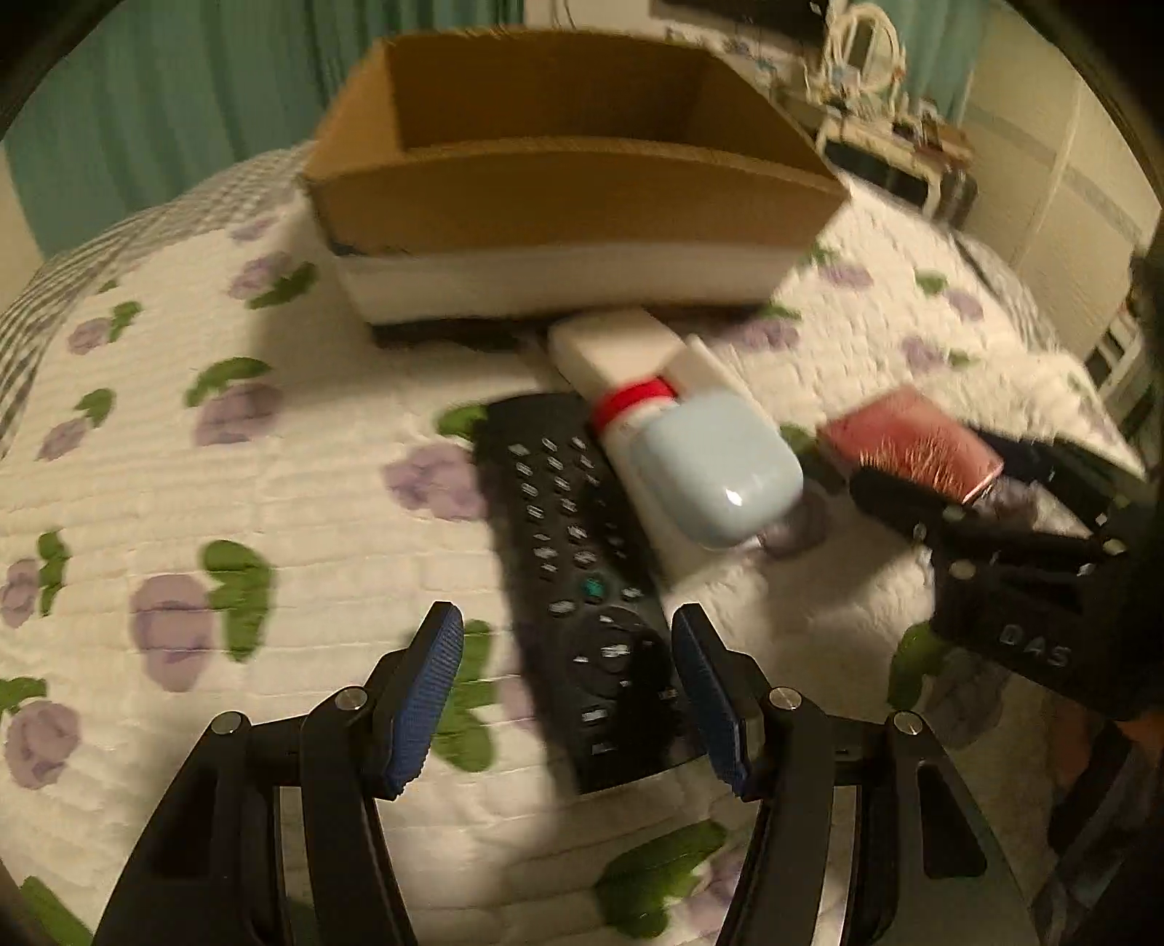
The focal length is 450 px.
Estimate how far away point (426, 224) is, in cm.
13.1
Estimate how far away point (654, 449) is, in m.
0.125
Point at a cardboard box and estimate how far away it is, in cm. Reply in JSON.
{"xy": [503, 172], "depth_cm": 11.6}
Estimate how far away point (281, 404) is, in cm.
17.4
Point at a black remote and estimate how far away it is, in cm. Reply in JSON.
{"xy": [591, 632], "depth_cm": 12.6}
